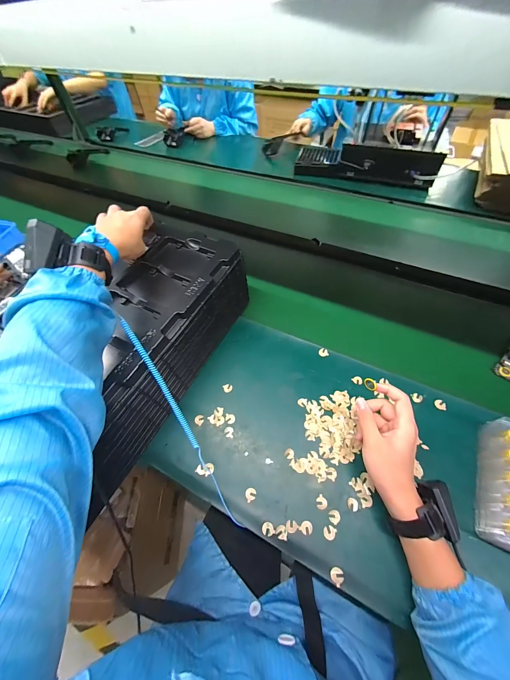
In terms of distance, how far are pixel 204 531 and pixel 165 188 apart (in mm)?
1286

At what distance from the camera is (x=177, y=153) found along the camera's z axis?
127.0 cm

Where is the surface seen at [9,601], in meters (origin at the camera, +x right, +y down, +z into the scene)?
(-0.141, 0.151, 0.147)

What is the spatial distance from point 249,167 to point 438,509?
5.376ft

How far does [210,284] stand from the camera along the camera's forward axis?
469 millimetres

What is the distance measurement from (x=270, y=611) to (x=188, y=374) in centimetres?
42.0

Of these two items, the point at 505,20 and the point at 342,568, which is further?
the point at 342,568

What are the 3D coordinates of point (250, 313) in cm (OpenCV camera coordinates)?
(-1.3, -6.7, 65.3)

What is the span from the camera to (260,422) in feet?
1.580

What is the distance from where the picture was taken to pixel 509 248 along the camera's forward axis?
74.8cm

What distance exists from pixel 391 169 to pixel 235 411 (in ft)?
3.169

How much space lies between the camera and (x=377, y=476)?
354mm

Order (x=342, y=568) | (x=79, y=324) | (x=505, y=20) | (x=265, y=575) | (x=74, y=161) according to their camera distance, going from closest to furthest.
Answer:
(x=505, y=20) < (x=79, y=324) < (x=342, y=568) < (x=265, y=575) < (x=74, y=161)

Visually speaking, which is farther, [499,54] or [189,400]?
[189,400]

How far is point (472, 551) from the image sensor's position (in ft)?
1.203

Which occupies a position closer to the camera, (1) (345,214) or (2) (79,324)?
(2) (79,324)

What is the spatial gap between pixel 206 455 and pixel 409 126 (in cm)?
121.2

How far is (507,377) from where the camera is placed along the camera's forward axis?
20.10 inches

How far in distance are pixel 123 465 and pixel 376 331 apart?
563mm

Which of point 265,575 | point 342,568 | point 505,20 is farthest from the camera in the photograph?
point 265,575

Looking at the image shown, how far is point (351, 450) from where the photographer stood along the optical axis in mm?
444

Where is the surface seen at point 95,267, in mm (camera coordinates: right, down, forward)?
(-225, -103, 362)

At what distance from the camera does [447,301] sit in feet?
2.223
